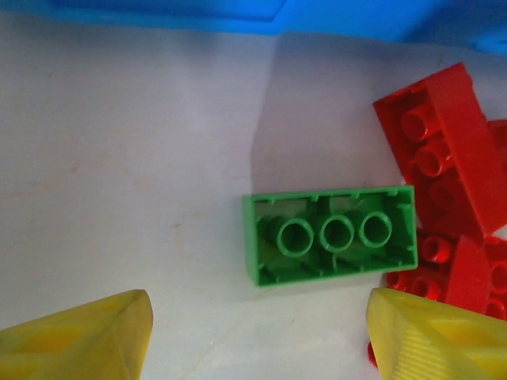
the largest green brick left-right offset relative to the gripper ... Right by 0.7 in.
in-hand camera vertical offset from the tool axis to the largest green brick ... Up by 0.4 in.
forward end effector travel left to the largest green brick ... 0.9 in.
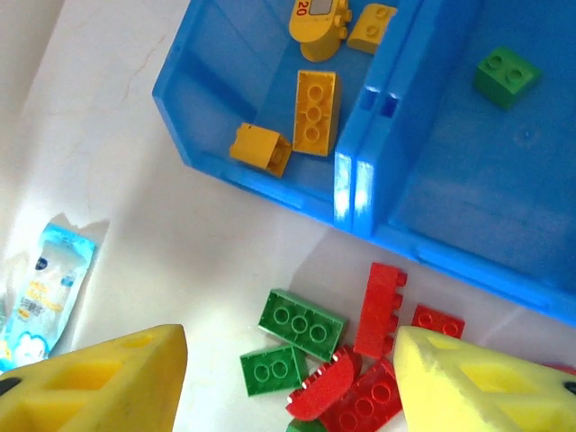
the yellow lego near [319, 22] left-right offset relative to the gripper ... Right by 0.9 in.
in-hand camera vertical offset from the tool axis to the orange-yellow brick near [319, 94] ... Up by 1.3 in.
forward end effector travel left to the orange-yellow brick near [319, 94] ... 9.2 in.
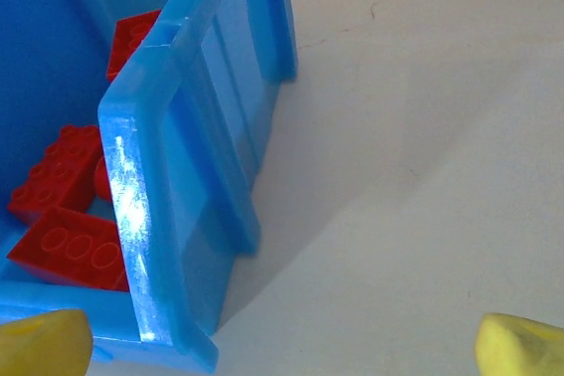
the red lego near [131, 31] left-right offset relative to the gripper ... Left by 3.6 in.
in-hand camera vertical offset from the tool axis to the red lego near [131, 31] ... Up by 2.1 in.
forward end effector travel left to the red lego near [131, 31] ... 7.2 in.
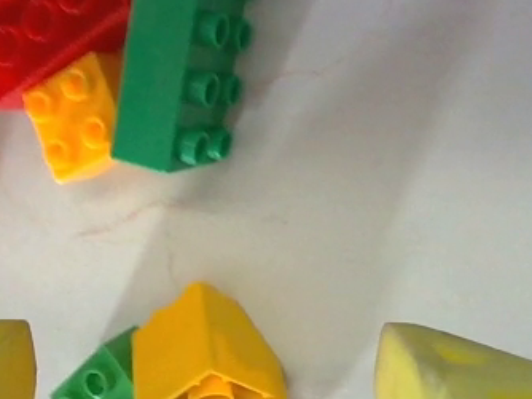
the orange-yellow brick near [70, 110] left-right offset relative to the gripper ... Left by 1.6 in.
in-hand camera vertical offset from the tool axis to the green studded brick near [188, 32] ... Up by 0.9 in.
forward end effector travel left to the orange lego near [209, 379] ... 2.2 in.
